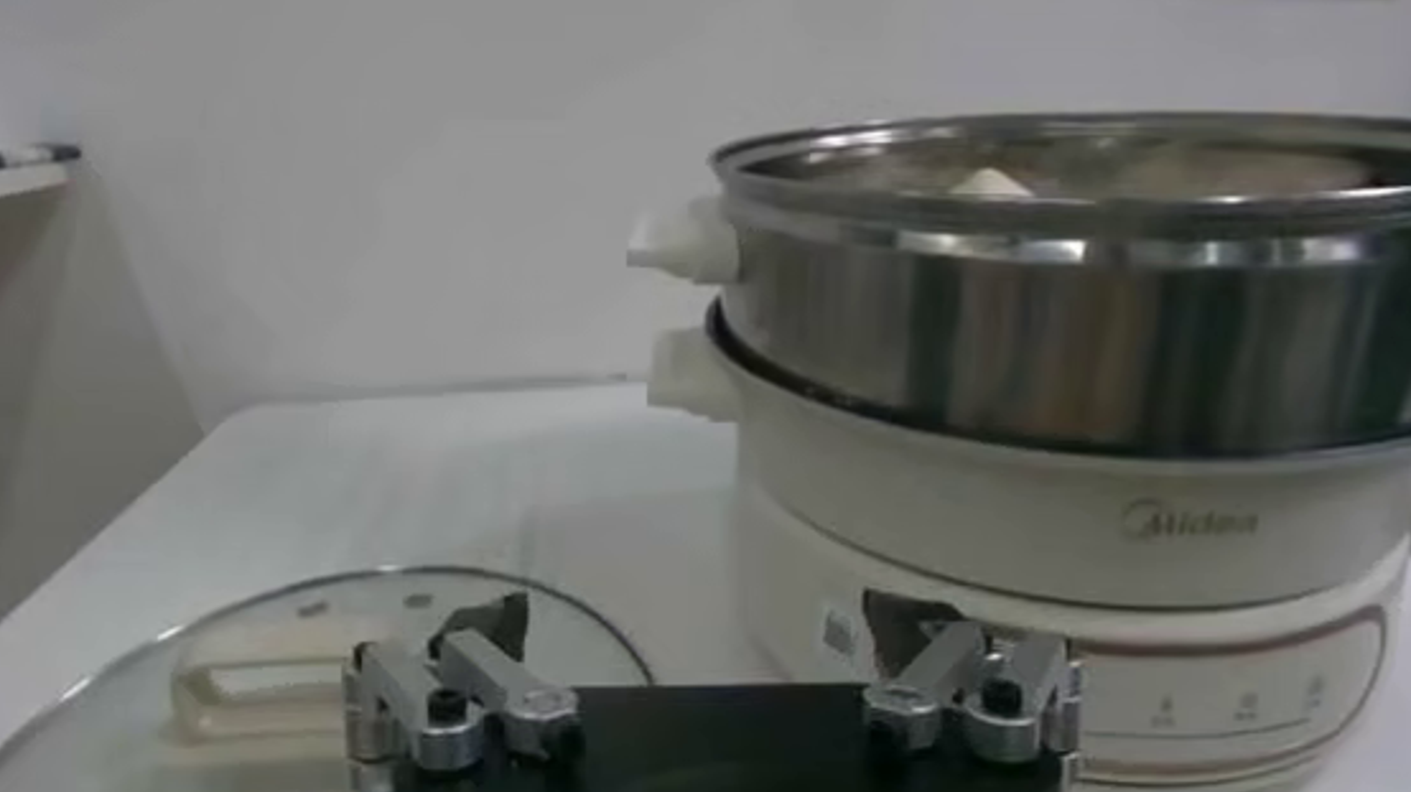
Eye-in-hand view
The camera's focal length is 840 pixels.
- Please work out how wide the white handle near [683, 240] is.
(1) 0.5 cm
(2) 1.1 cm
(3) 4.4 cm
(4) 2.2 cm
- 3
